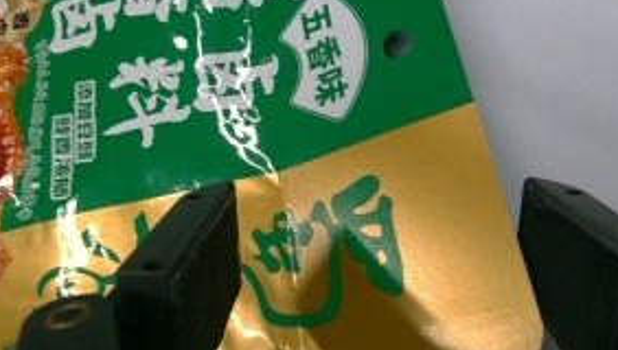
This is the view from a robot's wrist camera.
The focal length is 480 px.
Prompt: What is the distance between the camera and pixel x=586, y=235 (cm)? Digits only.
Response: 7.0

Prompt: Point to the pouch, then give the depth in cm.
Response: x=237, y=114, 13.4 cm

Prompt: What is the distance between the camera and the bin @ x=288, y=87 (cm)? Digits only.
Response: not in the image

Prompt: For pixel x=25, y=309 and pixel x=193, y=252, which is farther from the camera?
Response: pixel x=25, y=309

